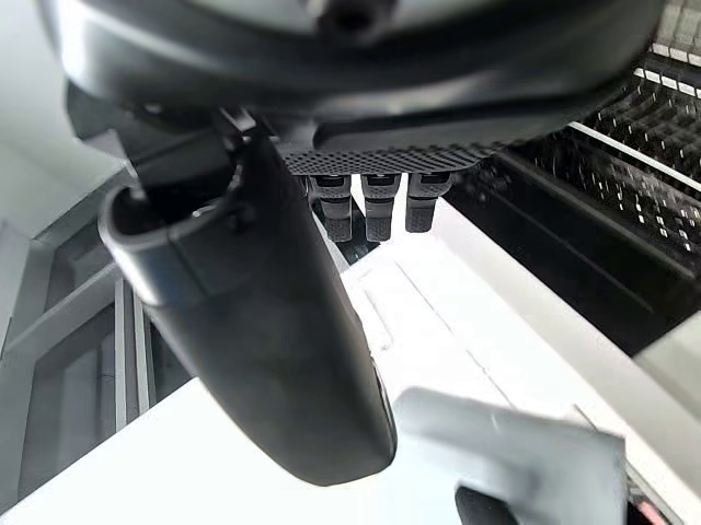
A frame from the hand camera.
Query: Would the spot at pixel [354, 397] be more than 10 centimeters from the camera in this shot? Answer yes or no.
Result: No
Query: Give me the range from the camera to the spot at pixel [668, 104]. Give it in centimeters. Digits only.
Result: 38.4
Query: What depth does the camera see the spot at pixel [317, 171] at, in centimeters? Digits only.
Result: 9.1
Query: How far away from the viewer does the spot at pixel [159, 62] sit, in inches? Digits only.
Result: 1.6
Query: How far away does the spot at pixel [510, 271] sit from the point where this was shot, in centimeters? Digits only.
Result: 31.6
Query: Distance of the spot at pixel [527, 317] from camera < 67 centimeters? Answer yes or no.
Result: Yes
